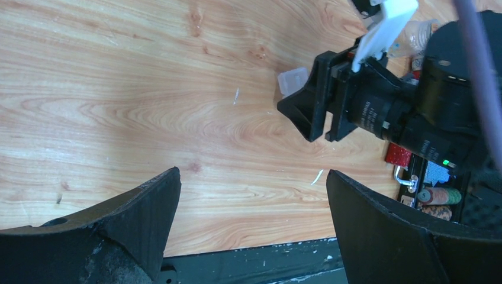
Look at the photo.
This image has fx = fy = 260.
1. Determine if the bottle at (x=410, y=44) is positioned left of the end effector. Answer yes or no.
No.
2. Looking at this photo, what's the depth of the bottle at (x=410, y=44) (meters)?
0.379 m.
